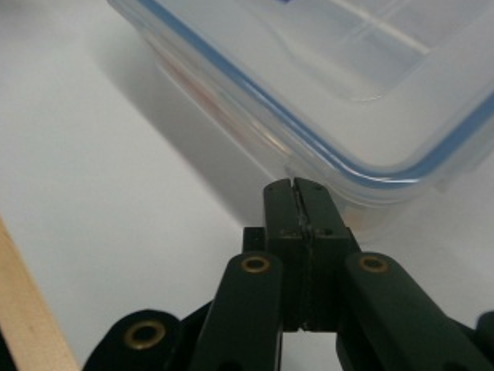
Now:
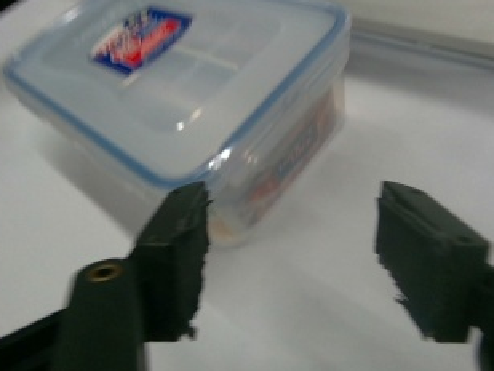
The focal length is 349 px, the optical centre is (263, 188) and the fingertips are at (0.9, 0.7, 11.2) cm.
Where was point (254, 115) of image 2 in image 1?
[479, 109]
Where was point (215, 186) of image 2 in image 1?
[419, 189]
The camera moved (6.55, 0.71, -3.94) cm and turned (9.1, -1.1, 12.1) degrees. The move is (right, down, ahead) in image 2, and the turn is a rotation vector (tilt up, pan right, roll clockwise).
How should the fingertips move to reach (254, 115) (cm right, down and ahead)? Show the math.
Same point in image 1: (479, 109)
Lens distortion: small
With the camera's turn undone = (479, 109) rotated by (-9.1, 1.1, -12.1) degrees = (466, 122)
Disparity in x = 466 - 254 = 212 px
Pixels from centre = 466 - 263 = 203 px
Depth = (focal length * move right - pixels from centre * move ahead) / disparity = (349 * 6.55 - 203 * (-3.94)) / 212 = (2285.95 - (-799.82)) / 212 = 3085.77 / 212 = 14.6 cm
Right of the camera = (x - centre x) * depth / focal length = (254 - 263) * 14.6 / 349 = -0.4 cm
Down from the camera = (y - centre y) * depth / focal length = (115 - 188) * 14.6 / 349 = -3.1 cm
Offset = (right, down, depth) - fingertips = (-0.4, -3.1, 14.6) - (0.9, 0.7, 11.2) = (-1.3, -3.8, 3.4) cm
Between the fingers? no
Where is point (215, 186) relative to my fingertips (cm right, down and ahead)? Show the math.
Same point in image 1: (419, 189)
Lens distortion: small
With the camera's turn undone = (419, 189) rotated by (-9.1, 1.1, -12.1) degrees = (431, 211)
Disparity in x = 431 - 215 = 216 px
Pixels from centre = 431 - 263 = 168 px
Depth = (focal length * move right - pixels from centre * move ahead) / disparity = (349 * 6.55 - 168 * (-3.94)) / 216 = (2285.95 - (-661.92)) / 216 = 2947.87 / 216 = 13.6 cm
Right of the camera = (x - centre x) * depth / focal length = (215 - 263) * 13.6 / 349 = -1.9 cm
Down from the camera = (y - centre y) * depth / focal length = (186 - 188) * 13.6 / 349 = -0.1 cm
Offset = (right, down, depth) - fingertips = (-1.9, -0.1, 13.6) - (0.9, 0.7, 11.2) = (-2.8, -0.8, 2.4) cm
Between the fingers? no
